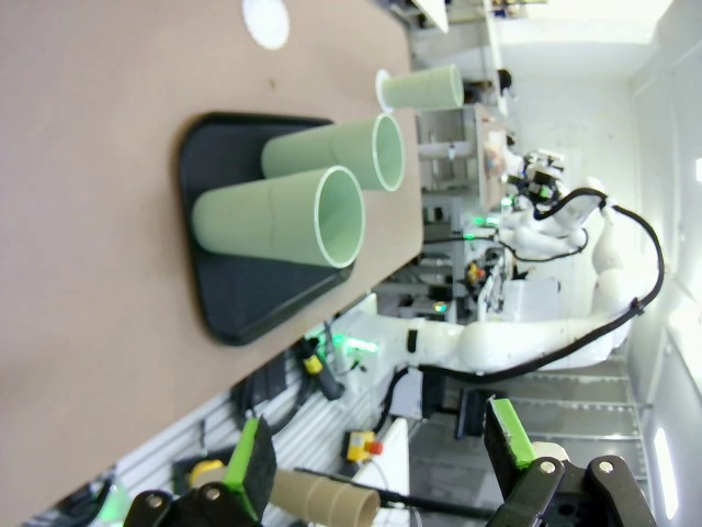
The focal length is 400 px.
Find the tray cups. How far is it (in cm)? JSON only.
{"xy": [280, 214], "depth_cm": 32.0}
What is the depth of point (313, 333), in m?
0.850
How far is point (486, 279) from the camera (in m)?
2.504
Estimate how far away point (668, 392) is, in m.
3.027
